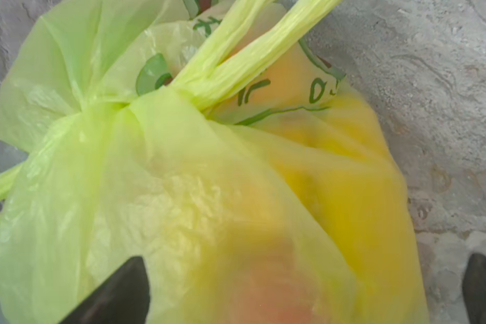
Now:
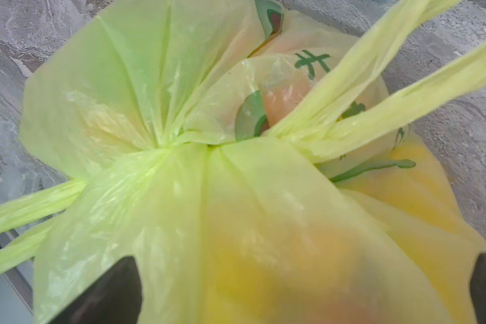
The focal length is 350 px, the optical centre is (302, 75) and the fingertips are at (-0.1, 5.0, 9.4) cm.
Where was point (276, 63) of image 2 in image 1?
[176, 29]
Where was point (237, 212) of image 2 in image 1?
[130, 153]
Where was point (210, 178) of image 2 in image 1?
[113, 128]
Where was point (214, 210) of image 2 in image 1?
[112, 154]
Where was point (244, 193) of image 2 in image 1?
[137, 137]
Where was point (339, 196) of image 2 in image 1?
[209, 128]
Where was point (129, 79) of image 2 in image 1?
[64, 63]
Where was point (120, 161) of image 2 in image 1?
[51, 126]
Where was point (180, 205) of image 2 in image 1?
[83, 150]
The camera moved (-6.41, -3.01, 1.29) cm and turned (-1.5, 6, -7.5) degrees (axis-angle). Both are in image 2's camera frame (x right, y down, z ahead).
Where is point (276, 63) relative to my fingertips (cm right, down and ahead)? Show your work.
Match in image 1: (176, 29)
Lens distortion: small
Corrected for the turn = (176, 29) rotated by (1.5, -6, 7.5) degrees = (140, -2)
Disparity in x = 140 - 276 = -136 px
Pixels from centre = 140 - 302 = -162 px
Depth = (focal length * move right - pixels from centre * move ahead) / disparity = (350 * (-6.41) - (-162) * 1.29) / (-136) = (-2243.5 - (-208.98)) / (-136) = -2034.52 / (-136) = 15.0 cm
Right of the camera = (x - centre x) * depth / focal length = (276 - 302) * 15.0 / 350 = -1.1 cm
Down from the camera = (y - centre y) * depth / focal length = (63 - 75) * 15.0 / 350 = -0.5 cm
Offset = (right, down, depth) - fingertips = (-1.1, -0.5, 15.0) - (-0.1, 5.0, 9.4) = (-1.0, -5.5, 5.6) cm
Is that point where the fingertips would close? no
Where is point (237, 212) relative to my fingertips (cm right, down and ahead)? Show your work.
Match in image 1: (130, 153)
Lens distortion: small
Corrected for the turn = (130, 153) rotated by (1.5, -6, 7.5) degrees = (74, 121)
Disparity in x = 74 - 237 = -163 px
Pixels from centre = 74 - 302 = -228 px
Depth = (focal length * move right - pixels from centre * move ahead) / disparity = (350 * (-6.41) - (-228) * 1.29) / (-163) = (-2243.5 - (-294.12)) / (-163) = -1949.38 / (-163) = 12.0 cm
Right of the camera ≈ -2.2 cm
Down from the camera ≈ 4.4 cm
Offset = (right, down, depth) - fingertips = (-2.2, 4.4, 12.0) - (-0.1, 5.0, 9.4) = (-2.1, -0.6, 2.6) cm
Is that point where the fingertips would close? no
